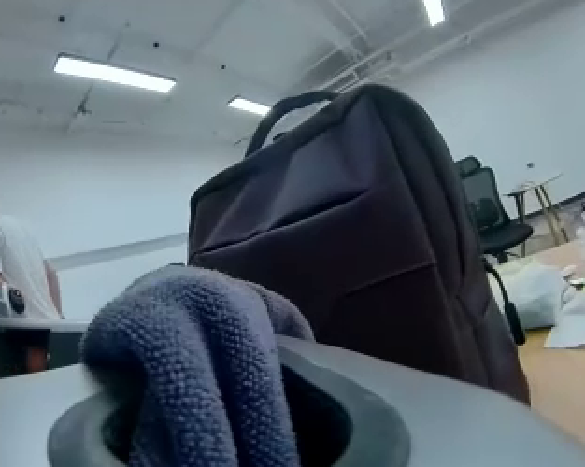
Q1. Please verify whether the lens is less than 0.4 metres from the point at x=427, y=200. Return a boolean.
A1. True

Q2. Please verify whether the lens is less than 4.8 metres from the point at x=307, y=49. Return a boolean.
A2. True

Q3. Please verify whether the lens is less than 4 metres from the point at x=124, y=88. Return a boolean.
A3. True

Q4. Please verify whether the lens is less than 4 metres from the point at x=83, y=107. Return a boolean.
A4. True

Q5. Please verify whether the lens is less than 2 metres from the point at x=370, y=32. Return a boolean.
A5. False

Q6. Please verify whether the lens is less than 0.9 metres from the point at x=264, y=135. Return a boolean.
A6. True

